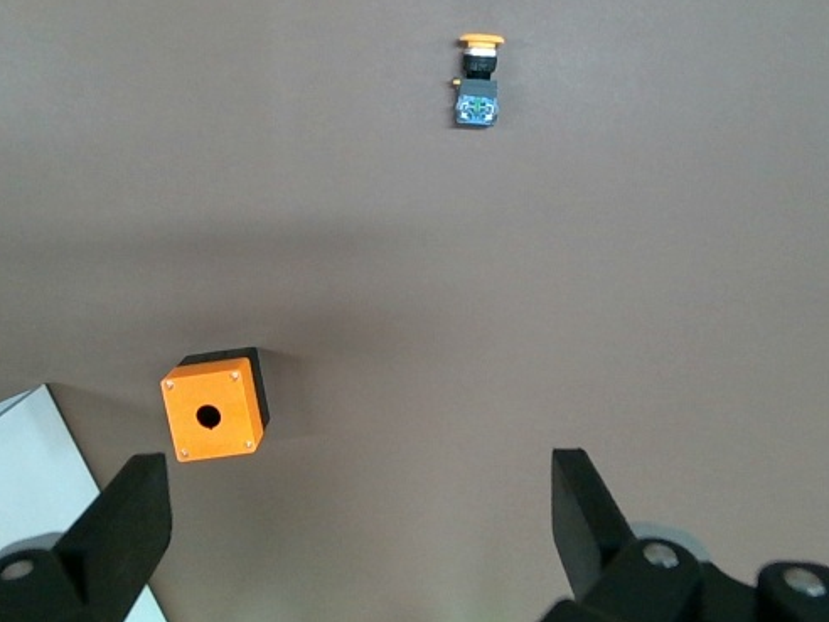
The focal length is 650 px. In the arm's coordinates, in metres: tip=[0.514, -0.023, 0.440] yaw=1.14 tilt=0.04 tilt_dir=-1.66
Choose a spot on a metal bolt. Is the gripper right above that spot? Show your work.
Metal bolt: pixel (801, 580)
Going straight down, the gripper lands at: (404, 228)
Offset right in the picture ≈ 0.072 m
Offset up in the picture ≈ 0.014 m (measured in the arm's xy plane; from this camera angle, the point appears below the landing spot)
Picture right, in the arm's axes = (cos(yaw), sin(yaw)) = (cos(1.14), sin(1.14)) = (0.418, 0.909)
Picture up, in the arm's axes = (-sin(yaw), cos(yaw)) = (-0.909, 0.418)
Move = offset right × picture right + offset up × picture up = 0.072 × (0.418, 0.909) + 0.014 × (-0.909, 0.418) = (0.017, 0.071) m
Goal = tip + move = (0.514, -0.023) + (0.017, 0.071) = (0.531, 0.048) m
Length of the move = √(0.017² + 0.071²) = 0.073 m
Lined up (within 0.02 m)? 0.073 ≥ 0.02, so no
